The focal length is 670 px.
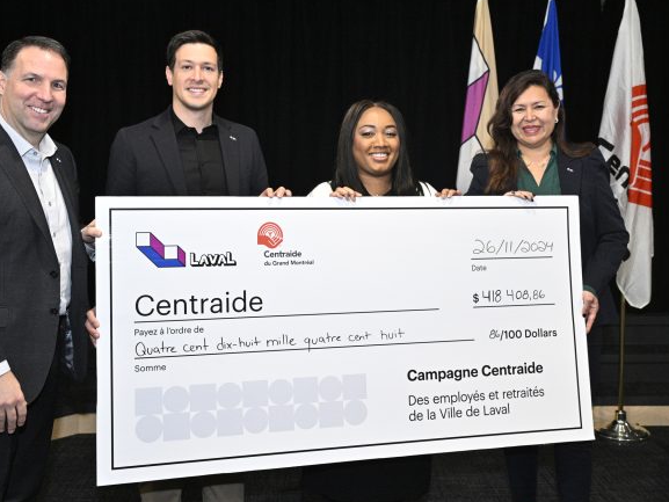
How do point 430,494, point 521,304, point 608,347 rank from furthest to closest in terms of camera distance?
point 608,347 → point 430,494 → point 521,304

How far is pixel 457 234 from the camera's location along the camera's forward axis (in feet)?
6.92

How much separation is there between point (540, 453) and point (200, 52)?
297 centimetres

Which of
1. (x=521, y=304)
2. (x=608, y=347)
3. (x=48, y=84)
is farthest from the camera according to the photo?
(x=608, y=347)

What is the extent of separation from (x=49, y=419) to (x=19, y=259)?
0.52 m

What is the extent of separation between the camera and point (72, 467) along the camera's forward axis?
359 centimetres

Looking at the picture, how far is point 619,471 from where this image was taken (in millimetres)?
3579

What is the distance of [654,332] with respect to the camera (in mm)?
5400

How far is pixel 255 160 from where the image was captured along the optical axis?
238cm

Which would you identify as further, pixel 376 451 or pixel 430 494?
pixel 430 494

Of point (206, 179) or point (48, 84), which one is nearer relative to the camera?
point (48, 84)

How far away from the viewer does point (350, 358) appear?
6.55 ft

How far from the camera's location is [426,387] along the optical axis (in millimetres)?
2046

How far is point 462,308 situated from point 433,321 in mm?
105

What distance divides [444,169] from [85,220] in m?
2.95

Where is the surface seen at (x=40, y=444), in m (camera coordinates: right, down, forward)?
(-0.87, 0.57, 1.93)

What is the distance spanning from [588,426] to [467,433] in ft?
1.38

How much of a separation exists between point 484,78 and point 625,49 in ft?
2.99

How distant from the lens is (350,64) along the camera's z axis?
5.39 m

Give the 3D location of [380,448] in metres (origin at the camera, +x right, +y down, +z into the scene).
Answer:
(0.14, 0.59, 2.00)

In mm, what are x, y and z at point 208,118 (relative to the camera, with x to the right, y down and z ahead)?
(-440, -460, 2307)

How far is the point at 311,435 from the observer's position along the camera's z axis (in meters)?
1.96

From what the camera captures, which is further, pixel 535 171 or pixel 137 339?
pixel 535 171
